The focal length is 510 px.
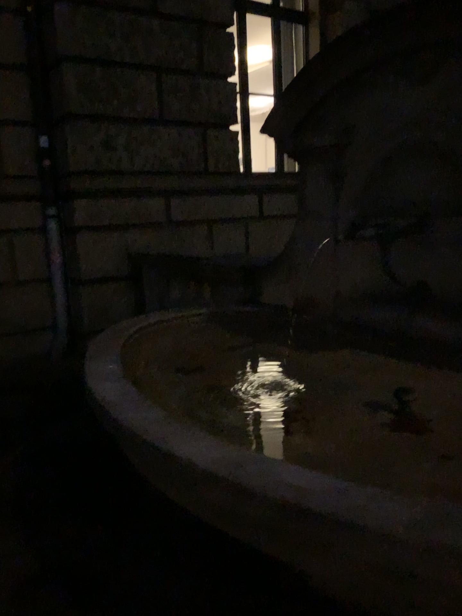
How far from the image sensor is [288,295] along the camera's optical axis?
316 cm

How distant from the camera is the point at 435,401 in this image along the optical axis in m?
2.54

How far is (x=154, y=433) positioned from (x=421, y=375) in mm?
1552

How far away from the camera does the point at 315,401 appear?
305 cm

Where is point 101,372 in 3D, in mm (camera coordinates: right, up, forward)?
(-513, -286, 2047)

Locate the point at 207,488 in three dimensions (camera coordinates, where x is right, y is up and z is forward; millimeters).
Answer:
(-63, -509, 1399)

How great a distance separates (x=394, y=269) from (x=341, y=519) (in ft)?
5.64

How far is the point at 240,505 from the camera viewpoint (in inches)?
51.6

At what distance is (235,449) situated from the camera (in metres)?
1.40

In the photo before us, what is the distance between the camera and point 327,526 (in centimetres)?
116

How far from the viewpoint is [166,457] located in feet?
5.02

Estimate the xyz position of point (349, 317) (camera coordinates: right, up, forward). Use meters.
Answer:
(0.64, -0.09, 2.79)

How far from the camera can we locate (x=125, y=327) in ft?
9.58

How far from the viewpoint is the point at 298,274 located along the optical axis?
308 cm

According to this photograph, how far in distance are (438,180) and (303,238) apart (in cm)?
85

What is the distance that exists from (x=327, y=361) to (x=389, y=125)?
4.26ft

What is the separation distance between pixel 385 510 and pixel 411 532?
68 mm
